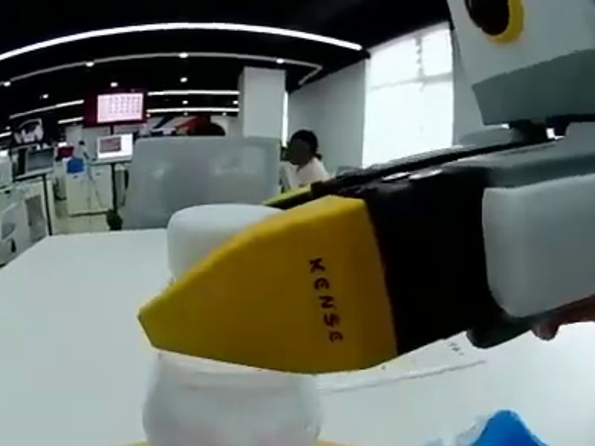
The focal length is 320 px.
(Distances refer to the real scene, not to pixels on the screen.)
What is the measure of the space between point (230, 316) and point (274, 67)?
693.6 centimetres

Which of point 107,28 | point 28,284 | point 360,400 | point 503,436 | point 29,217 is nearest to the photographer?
point 503,436

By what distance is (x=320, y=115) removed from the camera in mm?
6341

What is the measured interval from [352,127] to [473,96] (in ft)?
8.527

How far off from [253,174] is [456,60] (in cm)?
329.8

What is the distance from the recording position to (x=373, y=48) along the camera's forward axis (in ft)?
15.410

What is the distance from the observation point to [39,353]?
25.8 cm

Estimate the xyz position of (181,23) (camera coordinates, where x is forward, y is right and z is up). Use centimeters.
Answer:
(360.5, -137.3, 279.0)

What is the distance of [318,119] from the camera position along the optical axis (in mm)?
6408

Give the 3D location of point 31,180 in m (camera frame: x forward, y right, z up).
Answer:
(2.757, -2.905, 0.660)

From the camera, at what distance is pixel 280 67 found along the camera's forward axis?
623.5 cm

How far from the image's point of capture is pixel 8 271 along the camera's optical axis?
0.473 metres

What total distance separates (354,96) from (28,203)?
4.982 meters

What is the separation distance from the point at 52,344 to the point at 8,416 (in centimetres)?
12.5

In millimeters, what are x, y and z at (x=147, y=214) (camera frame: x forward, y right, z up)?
(916, -449, 38)

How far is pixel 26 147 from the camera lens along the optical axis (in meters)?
2.625

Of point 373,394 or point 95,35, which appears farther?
point 95,35

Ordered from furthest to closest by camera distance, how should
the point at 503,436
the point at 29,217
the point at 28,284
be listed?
the point at 29,217
the point at 28,284
the point at 503,436

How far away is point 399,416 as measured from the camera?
9.74 inches

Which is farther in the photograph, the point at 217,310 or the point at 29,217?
the point at 29,217

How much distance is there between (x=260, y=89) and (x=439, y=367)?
6.426 m

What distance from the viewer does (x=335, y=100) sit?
5800 mm
